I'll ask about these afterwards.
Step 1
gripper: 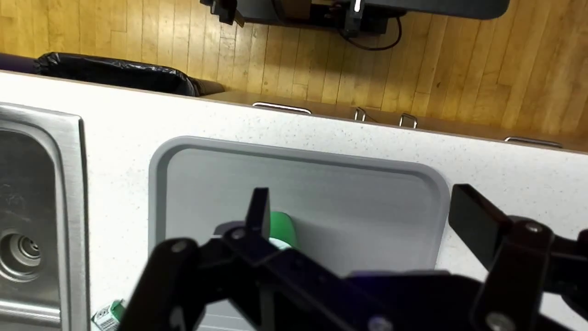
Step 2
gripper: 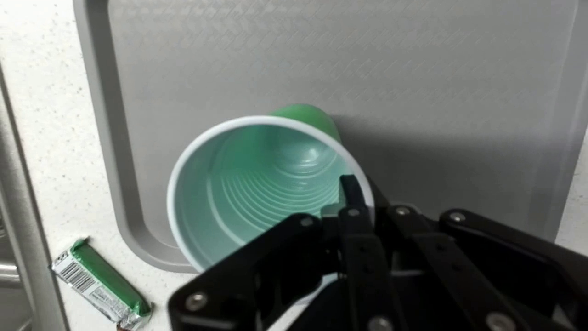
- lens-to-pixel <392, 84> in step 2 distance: 11.0 in.
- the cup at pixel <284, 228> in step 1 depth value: 17.7 in.
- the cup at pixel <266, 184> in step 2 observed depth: 8.9 in.
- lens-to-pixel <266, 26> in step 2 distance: 10.8 in.
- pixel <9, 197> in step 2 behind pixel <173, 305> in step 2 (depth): 10.1 in.
